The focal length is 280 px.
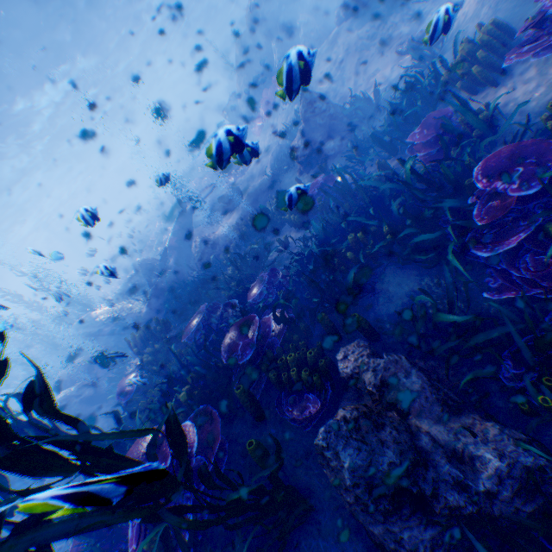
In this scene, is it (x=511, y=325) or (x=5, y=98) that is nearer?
(x=511, y=325)

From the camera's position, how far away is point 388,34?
12.0 metres

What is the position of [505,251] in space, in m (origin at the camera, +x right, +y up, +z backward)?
(3.17, 0.34, -3.80)

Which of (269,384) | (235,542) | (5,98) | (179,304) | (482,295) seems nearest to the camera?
(235,542)

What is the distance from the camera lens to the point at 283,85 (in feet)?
13.0

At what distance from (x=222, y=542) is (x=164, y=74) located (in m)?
51.5

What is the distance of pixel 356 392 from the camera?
13.2 ft

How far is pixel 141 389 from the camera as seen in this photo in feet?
25.7

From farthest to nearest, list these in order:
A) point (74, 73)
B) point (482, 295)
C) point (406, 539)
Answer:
point (74, 73)
point (482, 295)
point (406, 539)

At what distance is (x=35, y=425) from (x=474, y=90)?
8.42 metres

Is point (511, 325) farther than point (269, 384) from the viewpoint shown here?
No

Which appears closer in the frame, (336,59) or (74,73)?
(336,59)

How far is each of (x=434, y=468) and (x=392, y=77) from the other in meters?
13.2

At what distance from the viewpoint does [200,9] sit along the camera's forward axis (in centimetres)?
3309

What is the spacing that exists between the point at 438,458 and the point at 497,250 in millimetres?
2728

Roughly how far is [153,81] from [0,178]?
2540 cm

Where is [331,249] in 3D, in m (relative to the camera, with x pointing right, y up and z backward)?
(1.24, 0.59, -6.14)

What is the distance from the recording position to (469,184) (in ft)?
14.0

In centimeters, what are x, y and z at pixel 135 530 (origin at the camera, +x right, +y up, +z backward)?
(-171, -309, -336)

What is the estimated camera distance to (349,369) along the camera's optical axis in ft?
12.0

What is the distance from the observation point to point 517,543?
2.21 meters

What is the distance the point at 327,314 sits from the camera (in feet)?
17.7

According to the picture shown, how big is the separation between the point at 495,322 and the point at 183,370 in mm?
5529
